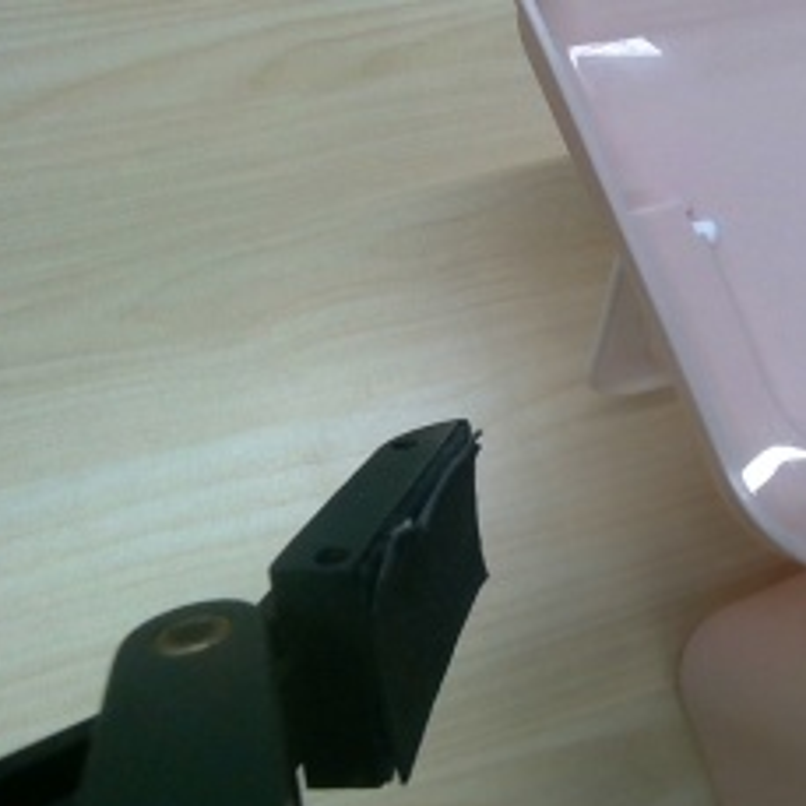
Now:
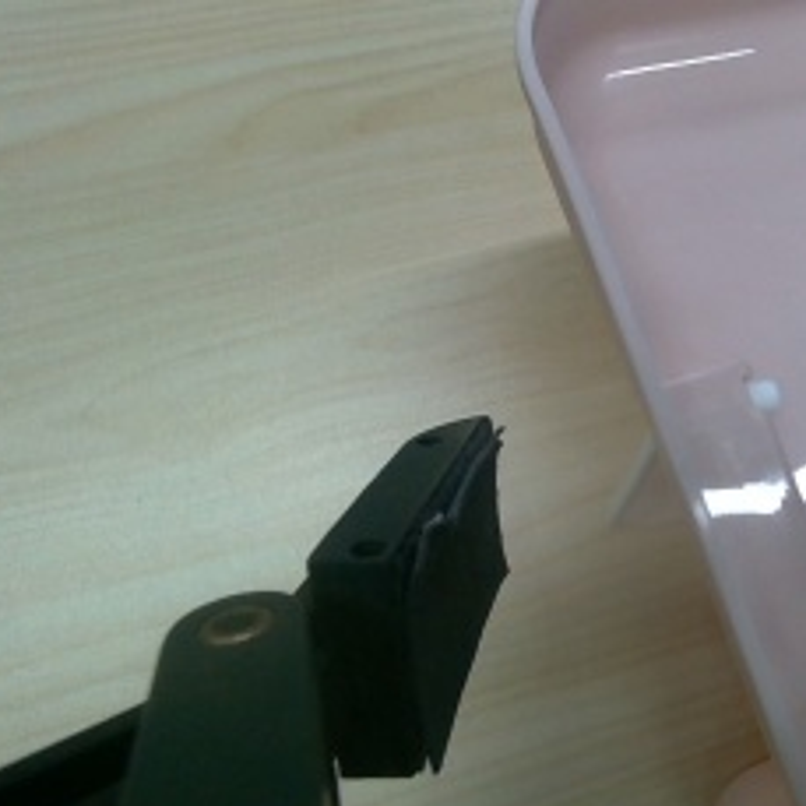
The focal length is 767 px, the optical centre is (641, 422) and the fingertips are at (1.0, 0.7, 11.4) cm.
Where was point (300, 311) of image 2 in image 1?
[318, 224]
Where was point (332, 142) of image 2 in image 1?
[343, 84]
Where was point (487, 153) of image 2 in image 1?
[477, 93]
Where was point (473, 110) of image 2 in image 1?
[464, 58]
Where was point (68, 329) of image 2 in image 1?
[120, 237]
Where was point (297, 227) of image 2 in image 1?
[314, 154]
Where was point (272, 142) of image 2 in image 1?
[291, 83]
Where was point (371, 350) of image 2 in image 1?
[380, 257]
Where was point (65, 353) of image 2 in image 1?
[118, 257]
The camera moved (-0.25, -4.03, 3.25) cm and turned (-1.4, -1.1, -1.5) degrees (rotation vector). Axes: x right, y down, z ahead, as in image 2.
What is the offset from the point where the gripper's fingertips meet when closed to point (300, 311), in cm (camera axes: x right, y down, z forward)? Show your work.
Match in image 1: (318, 224)
Lens distortion: small
Corrected for the turn = (318, 224) rotated by (1.4, 1.1, 1.5) degrees = (339, 197)
Disparity in y = 197 - 311 = -114 px
Pixels from centre = 197 - 422 = -225 px
Depth = (focal length * move down - pixels from centre * move ahead) / disparity = (767 * (-4.03) - (-225) * 3.25) / (-114) = (-3091.01 - (-731.25)) / (-114) = -2359.76 / (-114) = 20.7 cm
Right of the camera = (x - centre x) * depth / focal length = (300 - 641) * 20.7 / 767 = -9.2 cm
Down from the camera = (y - centre y) * depth / focal length = (311 - 422) * 20.7 / 767 = -3.0 cm
From the fingertips = (right, down, depth) - fingertips = (-9.2, -3.0, 20.7) - (1.0, 0.7, 11.4) = (-10.2, -3.7, 9.3) cm
Would the fingertips close on that exact spot? no
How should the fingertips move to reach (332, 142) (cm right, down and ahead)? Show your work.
Match in image 1: (343, 84)
Lens distortion: small
Corrected for the turn = (343, 84) rotated by (1.4, 1.1, 1.5) degrees = (366, 56)
Disparity in y = 56 - 142 = -86 px
Pixels from centre = 56 - 422 = -366 px
Depth = (focal length * move down - pixels from centre * move ahead) / disparity = (767 * (-4.03) - (-366) * 3.25) / (-86) = (-3091.01 - (-1189.5)) / (-86) = -1901.51 / (-86) = 22.1 cm
Right of the camera: about -9.0 cm
Down from the camera: about -8.2 cm
From the fingertips = (right, down, depth) - fingertips = (-9.0, -8.2, 22.1) - (1.0, 0.7, 11.4) = (-10.0, -8.9, 10.7) cm
Would the fingertips close on that exact spot? no
